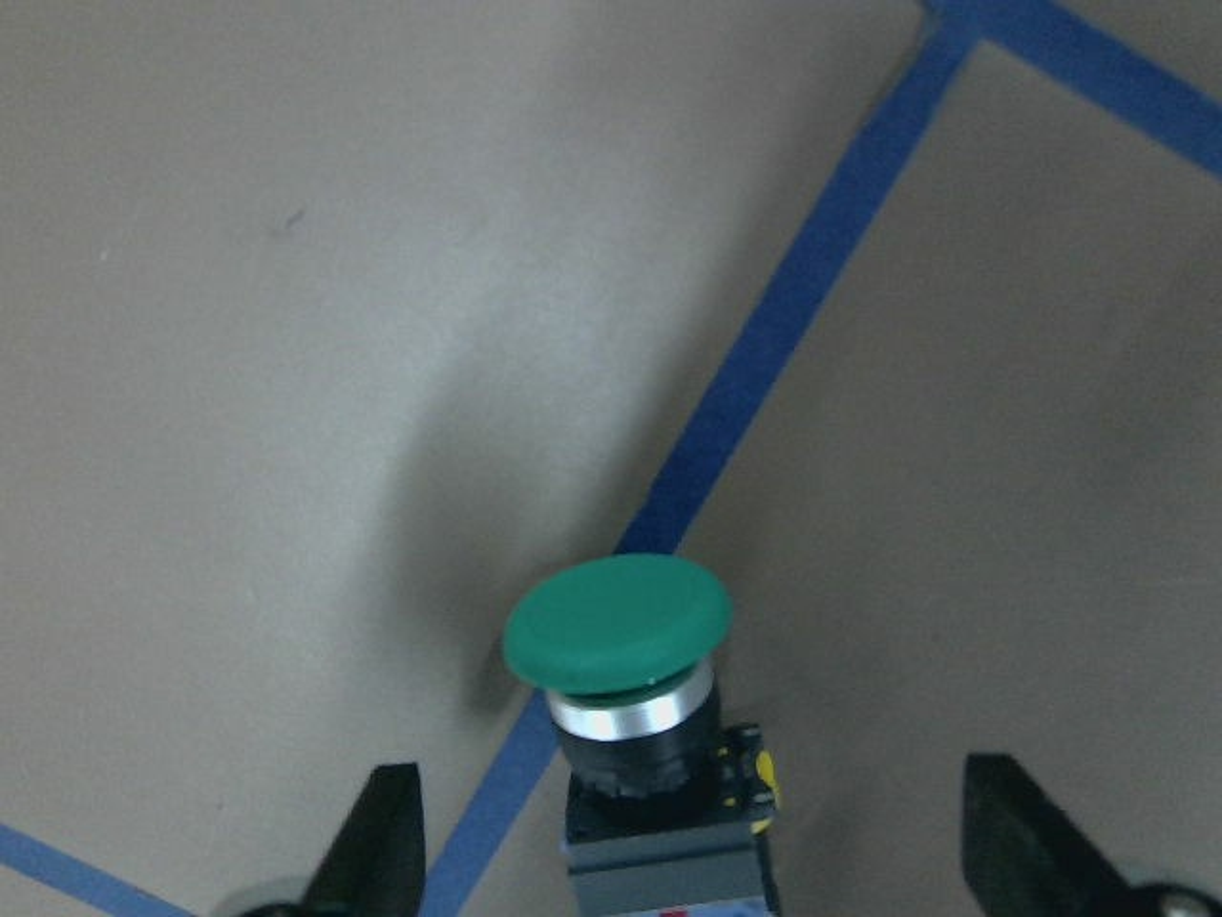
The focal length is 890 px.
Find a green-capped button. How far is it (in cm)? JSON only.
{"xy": [621, 621], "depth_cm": 14.5}
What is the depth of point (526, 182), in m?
0.153
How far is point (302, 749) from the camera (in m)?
0.183
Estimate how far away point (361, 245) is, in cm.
15.7
